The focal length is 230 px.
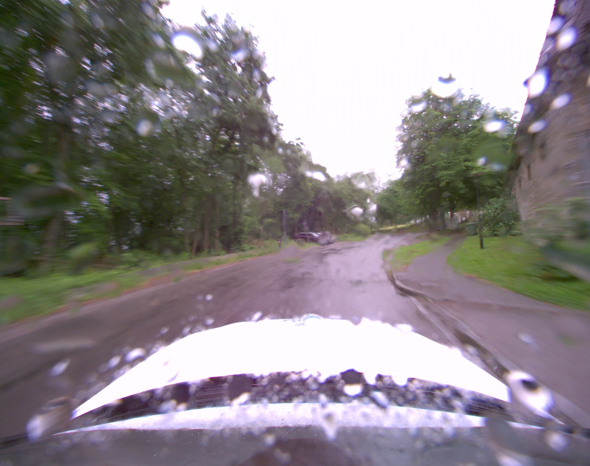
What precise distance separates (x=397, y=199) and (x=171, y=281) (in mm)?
62026

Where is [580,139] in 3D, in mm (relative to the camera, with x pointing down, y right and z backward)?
(-1660, 5126, -3995)

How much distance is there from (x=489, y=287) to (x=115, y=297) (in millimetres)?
8903

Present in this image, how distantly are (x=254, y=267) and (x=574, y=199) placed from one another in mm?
9291

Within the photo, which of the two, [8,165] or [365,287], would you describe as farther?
[8,165]

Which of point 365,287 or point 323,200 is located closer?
point 365,287

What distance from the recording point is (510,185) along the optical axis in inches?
809

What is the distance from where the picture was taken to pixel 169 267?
9066mm

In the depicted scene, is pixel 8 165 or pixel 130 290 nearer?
pixel 130 290

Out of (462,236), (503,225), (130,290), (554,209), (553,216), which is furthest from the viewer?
(462,236)

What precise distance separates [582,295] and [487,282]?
5.39ft

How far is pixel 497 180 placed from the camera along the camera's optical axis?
83.1ft

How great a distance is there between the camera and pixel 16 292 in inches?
187

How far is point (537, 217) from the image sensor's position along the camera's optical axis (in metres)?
5.21

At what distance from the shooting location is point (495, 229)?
1494cm

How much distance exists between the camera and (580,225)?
4.68 metres

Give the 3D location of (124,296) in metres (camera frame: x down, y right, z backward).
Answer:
(1.60, -4.38, -5.92)

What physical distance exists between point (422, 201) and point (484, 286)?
2267 cm

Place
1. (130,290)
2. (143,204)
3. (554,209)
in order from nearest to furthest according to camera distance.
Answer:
(554,209), (130,290), (143,204)

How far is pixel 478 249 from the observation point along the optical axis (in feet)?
31.5

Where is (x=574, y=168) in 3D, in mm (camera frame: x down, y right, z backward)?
(-1402, 6200, -4942)

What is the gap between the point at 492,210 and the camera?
15.4m

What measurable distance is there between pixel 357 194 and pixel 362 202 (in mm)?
5096
